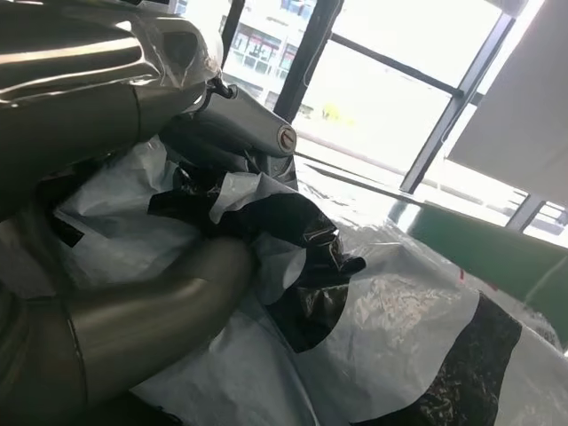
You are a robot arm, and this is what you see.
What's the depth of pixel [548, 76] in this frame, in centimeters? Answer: 361.6 cm
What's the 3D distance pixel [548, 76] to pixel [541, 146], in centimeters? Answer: 66.4 cm
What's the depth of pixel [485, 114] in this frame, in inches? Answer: 142.8 in
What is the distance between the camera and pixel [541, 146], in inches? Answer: 152.6 in
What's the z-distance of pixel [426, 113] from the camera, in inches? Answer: 148.9 in
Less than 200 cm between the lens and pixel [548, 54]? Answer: no
